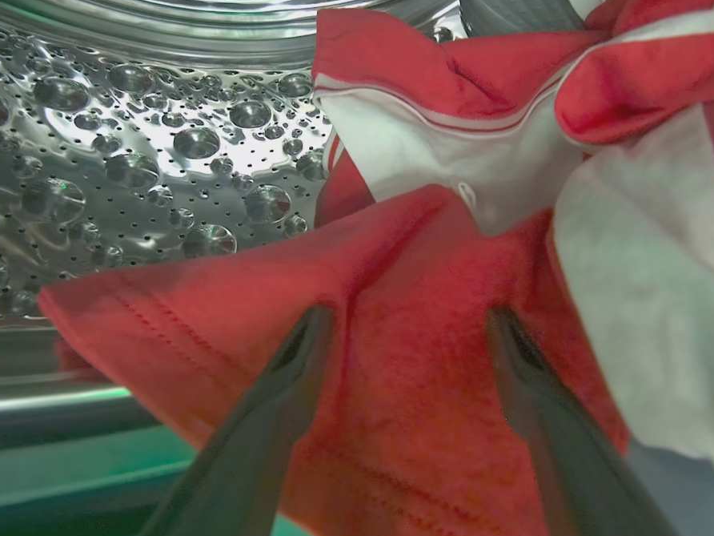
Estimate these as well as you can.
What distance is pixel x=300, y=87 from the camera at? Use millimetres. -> about 274 millimeters
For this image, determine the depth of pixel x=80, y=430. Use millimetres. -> about 93 millimeters
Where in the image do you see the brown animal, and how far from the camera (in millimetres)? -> brown animal not found
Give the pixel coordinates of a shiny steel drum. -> x=104, y=156
